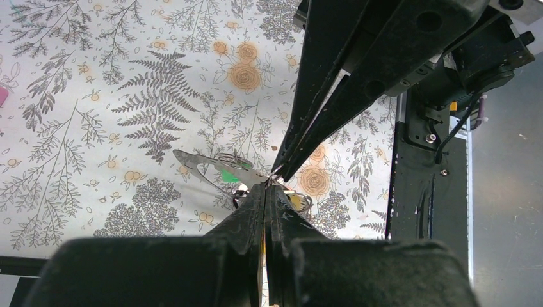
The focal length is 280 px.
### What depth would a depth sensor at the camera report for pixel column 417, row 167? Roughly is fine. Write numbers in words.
forty centimetres

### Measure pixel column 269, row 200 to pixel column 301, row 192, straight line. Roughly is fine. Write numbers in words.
twenty-four centimetres

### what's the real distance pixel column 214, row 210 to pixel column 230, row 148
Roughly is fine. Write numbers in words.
eight centimetres

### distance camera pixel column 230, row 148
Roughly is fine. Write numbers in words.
thirty-five centimetres

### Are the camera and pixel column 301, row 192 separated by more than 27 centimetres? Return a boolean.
true

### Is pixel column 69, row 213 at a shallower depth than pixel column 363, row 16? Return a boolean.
false

